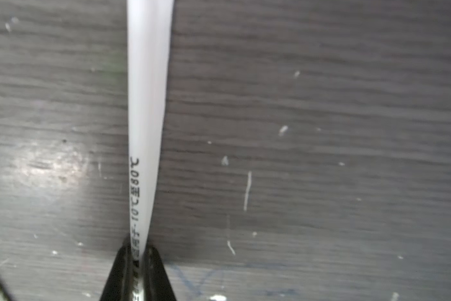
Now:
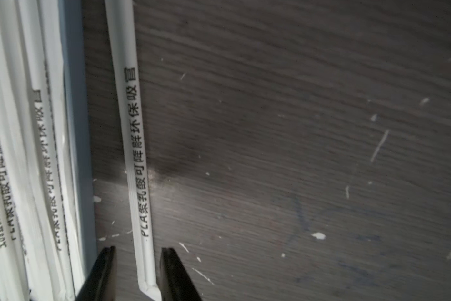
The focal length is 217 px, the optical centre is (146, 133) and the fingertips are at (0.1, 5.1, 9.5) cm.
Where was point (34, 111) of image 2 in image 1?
out of view
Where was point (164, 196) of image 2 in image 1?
[18, 282]
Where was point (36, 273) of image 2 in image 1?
out of view
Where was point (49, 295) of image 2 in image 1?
out of view
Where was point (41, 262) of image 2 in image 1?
out of view
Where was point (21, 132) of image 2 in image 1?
out of view
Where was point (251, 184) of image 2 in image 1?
[110, 256]
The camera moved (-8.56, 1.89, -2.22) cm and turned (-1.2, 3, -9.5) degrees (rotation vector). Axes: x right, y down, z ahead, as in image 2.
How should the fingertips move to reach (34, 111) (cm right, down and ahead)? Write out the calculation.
Same point in image 1: out of view, so can't triangulate
Depth by eye ≈ 9.8 cm
Right of the camera = (x − centre x) × depth ÷ focal length = (34 − 146) × 9.8 ÷ 217 = -5.1 cm
Down from the camera = (y − centre y) × depth ÷ focal length = (111 − 133) × 9.8 ÷ 217 = -1.0 cm
From the fingertips = (right, down, depth) − fingertips = (-5.1, -1.0, 9.8) − (0.1, 5.1, 9.5) = (-5.2, -6.1, 0.3) cm
Between the fingers? no
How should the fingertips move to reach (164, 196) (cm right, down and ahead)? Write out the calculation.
Same point in image 1: (18, 282)
Lens distortion: small
With the camera's turn undone = (18, 282) rotated by (1.2, -3, 9.5) degrees = (-19, 256)
Disparity in x = -19 − 164 = -183 px
Pixels from centre = -19 − 146 = -165 px
Depth = (focal length × move right − pixels from centre × move ahead) ÷ disparity = (217 × (-8.56) − (-165) × (-2.22)) ÷ (-183) = (-1857.52 − 366.3) ÷ (-183) = -2223.82 ÷ (-183) = 12.2 cm
Right of the camera ≈ 1.0 cm
Down from the camera ≈ 3.3 cm
From the fingertips = (right, down, depth) − fingertips = (1.0, 3.3, 12.2) − (0.1, 5.1, 9.5) = (0.9, -1.8, 2.7) cm
Between the fingers? no
